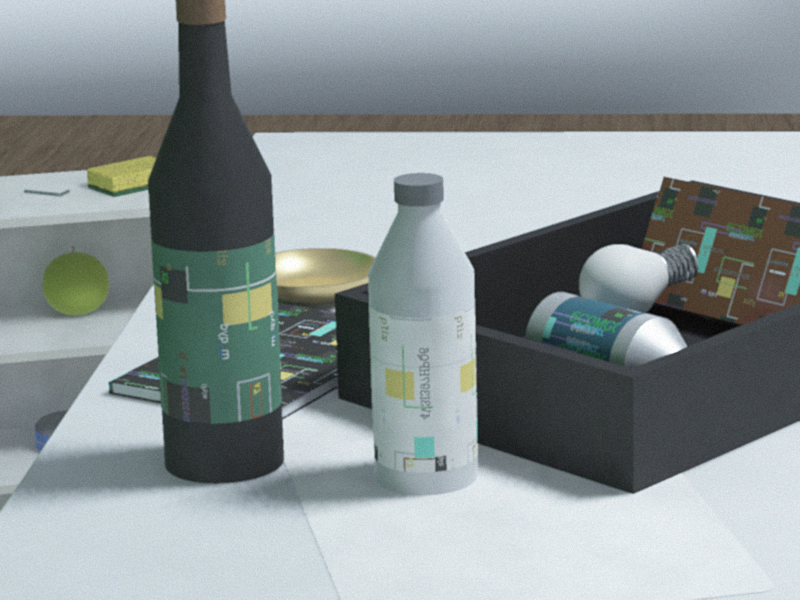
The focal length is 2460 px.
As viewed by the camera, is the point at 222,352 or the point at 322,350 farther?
the point at 322,350

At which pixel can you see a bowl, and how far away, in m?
(319, 273), 1.922 m

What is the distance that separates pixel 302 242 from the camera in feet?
6.663

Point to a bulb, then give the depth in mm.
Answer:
(635,274), 1665 mm

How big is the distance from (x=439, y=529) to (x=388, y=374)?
101 mm

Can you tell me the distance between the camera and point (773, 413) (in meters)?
1.576

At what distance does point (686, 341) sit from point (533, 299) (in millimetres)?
114

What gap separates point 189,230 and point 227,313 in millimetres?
57

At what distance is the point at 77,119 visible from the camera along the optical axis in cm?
631.9

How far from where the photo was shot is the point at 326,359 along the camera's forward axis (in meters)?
1.714

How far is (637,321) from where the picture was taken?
160.7 cm

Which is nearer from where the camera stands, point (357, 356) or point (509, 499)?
point (509, 499)

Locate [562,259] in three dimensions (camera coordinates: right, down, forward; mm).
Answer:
(118, -29, 1784)

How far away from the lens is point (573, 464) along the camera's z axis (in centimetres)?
151.8

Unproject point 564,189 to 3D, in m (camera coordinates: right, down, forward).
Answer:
(0.145, -0.098, 2.168)

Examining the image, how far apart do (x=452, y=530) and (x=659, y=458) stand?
0.475 feet

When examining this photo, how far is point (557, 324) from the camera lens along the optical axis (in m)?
1.637

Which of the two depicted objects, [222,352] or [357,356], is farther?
[357,356]

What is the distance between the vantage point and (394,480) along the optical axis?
4.918 ft
